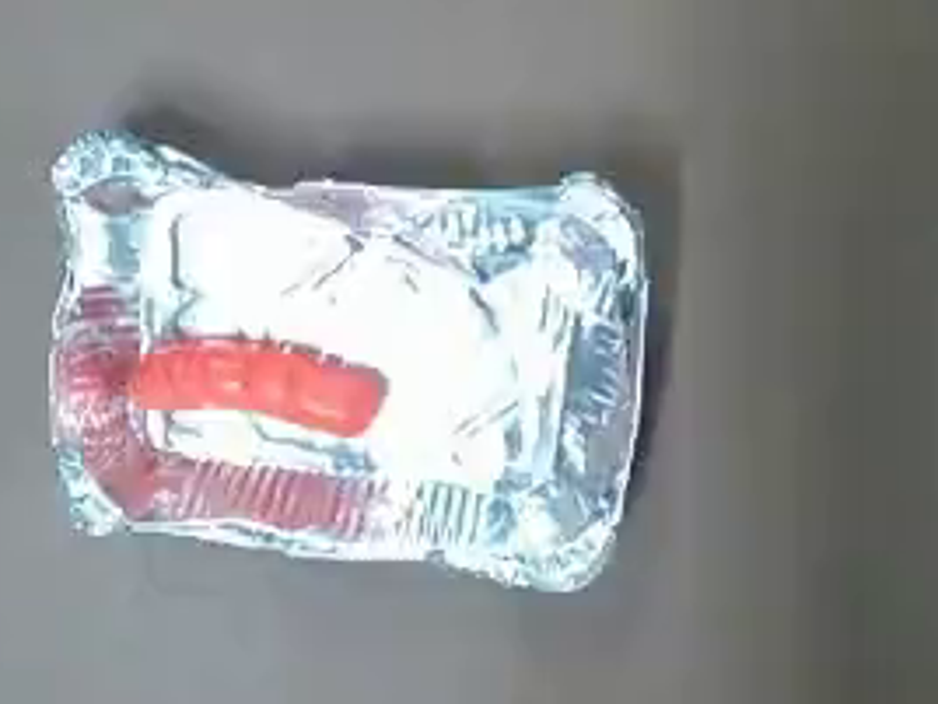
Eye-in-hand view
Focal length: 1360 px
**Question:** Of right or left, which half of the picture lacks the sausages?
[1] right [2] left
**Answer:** [1]

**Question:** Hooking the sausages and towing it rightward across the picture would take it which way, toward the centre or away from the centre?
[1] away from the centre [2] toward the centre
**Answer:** [2]

